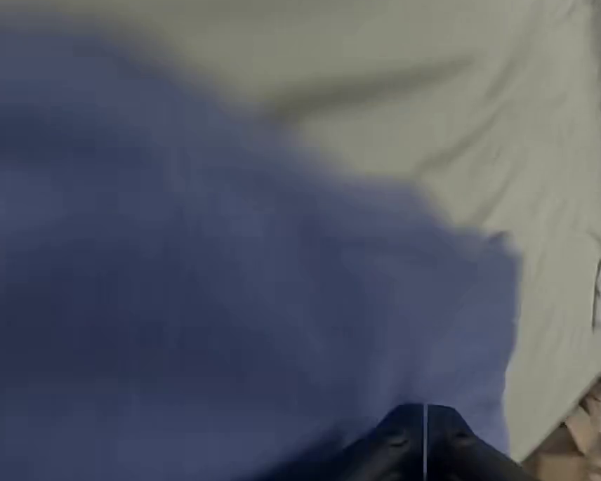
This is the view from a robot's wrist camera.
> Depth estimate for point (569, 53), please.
About 39.9 cm.
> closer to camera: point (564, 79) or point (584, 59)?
It's point (564, 79).
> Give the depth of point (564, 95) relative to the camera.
That's 37.4 cm.
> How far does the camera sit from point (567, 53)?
Close to 39.4 cm.
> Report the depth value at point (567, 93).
38.3 cm from the camera.
